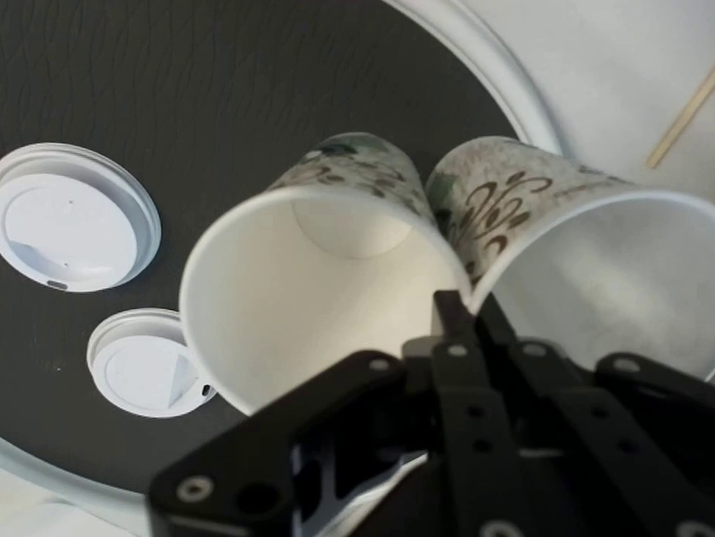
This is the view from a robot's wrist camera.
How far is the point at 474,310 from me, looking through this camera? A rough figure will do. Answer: about 16 cm
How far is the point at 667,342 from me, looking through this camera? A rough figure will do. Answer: about 19 cm
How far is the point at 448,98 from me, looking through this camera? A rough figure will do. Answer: about 29 cm
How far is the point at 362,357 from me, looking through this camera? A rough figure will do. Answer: about 12 cm
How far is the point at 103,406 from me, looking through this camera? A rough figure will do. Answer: about 41 cm
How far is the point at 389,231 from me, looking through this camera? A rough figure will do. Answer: about 27 cm
